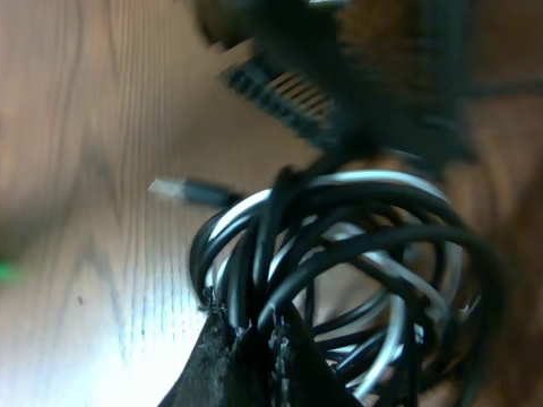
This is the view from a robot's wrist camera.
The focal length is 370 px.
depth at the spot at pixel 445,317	161 mm
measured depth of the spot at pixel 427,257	192 mm
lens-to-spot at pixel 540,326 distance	167 mm
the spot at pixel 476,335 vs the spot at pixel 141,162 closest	the spot at pixel 476,335
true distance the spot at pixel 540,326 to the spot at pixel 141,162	268 mm
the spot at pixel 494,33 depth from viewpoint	217 mm
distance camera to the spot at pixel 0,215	344 mm
